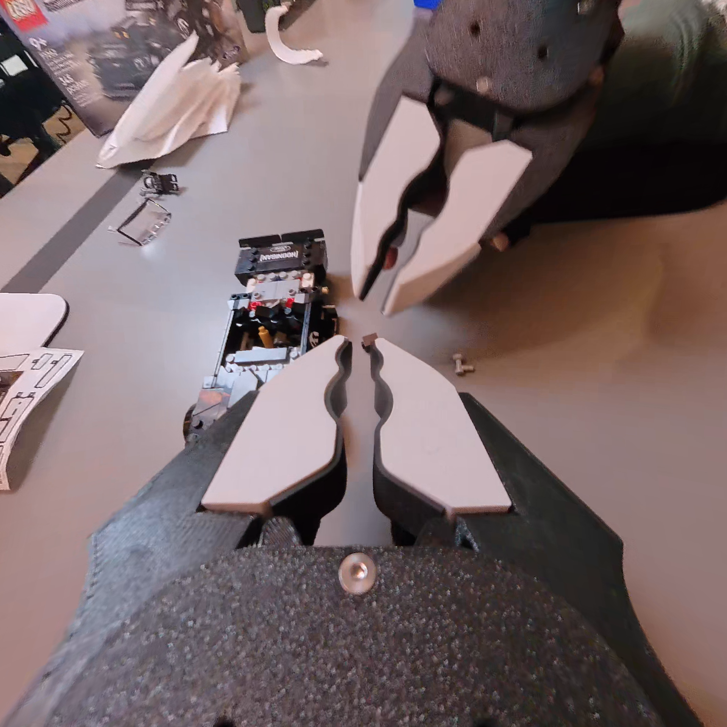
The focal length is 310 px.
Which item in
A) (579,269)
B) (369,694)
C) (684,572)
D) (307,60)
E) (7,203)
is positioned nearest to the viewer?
(369,694)

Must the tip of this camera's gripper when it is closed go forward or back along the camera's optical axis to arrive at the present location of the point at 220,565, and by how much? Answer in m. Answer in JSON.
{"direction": "back", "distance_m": 0.094}

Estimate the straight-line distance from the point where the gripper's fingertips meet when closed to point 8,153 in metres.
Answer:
2.574

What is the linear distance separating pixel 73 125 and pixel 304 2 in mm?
2431

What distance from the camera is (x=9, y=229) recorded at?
344 mm

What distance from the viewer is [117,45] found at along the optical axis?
0.385 metres

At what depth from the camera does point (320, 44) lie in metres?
0.483

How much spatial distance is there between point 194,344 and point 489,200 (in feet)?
0.687

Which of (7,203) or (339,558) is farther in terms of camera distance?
(7,203)

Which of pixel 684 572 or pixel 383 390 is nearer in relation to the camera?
pixel 383 390

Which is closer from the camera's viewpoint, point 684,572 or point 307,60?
point 684,572

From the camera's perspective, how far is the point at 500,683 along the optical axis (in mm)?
39

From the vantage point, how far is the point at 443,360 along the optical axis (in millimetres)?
189

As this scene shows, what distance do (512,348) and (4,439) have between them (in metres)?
0.320

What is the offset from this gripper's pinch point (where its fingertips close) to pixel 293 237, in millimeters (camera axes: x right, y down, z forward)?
(-49, -81, 76)

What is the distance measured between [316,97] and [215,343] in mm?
370

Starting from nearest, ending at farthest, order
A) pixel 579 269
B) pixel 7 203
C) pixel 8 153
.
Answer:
pixel 579 269
pixel 7 203
pixel 8 153

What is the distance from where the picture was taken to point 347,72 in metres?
0.415

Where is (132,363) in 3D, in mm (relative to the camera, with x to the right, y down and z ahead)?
(-170, 0, 224)

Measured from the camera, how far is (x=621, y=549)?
0.131 m

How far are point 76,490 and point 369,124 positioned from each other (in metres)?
0.262

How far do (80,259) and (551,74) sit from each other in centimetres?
39.2

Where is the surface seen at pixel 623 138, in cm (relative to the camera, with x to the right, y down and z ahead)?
(18.5, -16.0, 21.8)

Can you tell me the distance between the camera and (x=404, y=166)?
14.6 cm

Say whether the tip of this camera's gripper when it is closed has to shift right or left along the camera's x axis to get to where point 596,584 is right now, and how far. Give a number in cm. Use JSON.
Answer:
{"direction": "right", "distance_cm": 4.1}

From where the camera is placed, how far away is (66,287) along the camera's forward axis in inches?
10.97

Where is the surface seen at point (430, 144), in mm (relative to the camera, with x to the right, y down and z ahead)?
(31, -102, 142)
